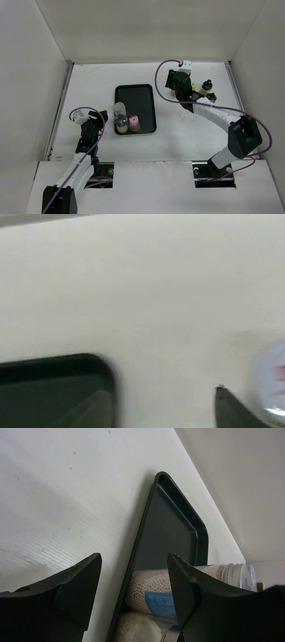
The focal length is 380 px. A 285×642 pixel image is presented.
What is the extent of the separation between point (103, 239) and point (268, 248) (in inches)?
7.80

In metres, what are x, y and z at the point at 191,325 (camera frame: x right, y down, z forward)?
(0.052, 0.005, 0.392)

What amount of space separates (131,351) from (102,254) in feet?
0.454

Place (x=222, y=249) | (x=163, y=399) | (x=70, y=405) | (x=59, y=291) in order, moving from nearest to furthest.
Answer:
(x=163, y=399) < (x=70, y=405) < (x=222, y=249) < (x=59, y=291)

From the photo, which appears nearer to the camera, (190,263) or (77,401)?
(77,401)

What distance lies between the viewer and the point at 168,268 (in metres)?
0.434

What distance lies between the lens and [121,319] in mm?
418

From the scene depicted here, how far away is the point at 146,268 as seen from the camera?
0.442m

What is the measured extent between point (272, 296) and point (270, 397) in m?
0.166

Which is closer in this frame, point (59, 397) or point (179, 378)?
point (179, 378)

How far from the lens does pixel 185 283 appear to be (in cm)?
41.9

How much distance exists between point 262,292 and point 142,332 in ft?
0.433

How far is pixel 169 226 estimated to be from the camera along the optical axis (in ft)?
1.521

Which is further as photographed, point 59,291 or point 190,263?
point 59,291

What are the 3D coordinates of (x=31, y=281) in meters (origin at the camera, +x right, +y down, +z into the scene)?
(-0.134, -0.047, 0.476)

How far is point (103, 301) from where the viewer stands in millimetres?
436

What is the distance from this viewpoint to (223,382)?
355 millimetres

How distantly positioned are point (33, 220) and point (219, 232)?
25.2cm

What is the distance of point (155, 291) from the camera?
1.390 ft

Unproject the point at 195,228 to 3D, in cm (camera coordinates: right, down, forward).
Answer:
(6.4, -10.8, 45.1)

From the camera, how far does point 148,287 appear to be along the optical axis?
0.428m

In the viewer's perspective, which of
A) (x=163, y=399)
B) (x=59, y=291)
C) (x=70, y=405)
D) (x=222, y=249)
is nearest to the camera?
(x=163, y=399)

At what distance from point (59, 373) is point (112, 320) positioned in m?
0.079
